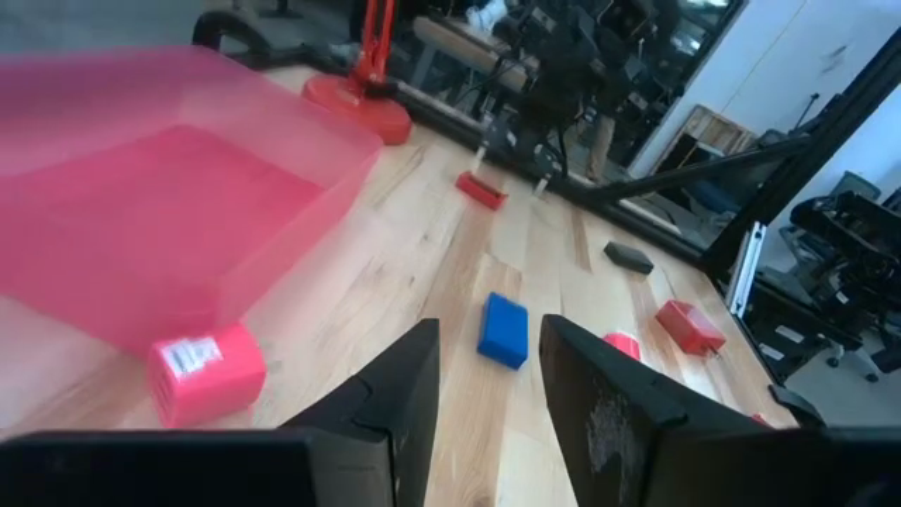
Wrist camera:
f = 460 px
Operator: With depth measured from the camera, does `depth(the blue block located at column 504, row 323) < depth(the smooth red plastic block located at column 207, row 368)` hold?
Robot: no
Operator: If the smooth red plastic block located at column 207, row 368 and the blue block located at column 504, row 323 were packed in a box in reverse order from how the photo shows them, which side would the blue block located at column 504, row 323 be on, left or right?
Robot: left
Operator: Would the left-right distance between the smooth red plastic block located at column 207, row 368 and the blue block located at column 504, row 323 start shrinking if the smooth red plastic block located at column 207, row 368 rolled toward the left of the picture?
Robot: no
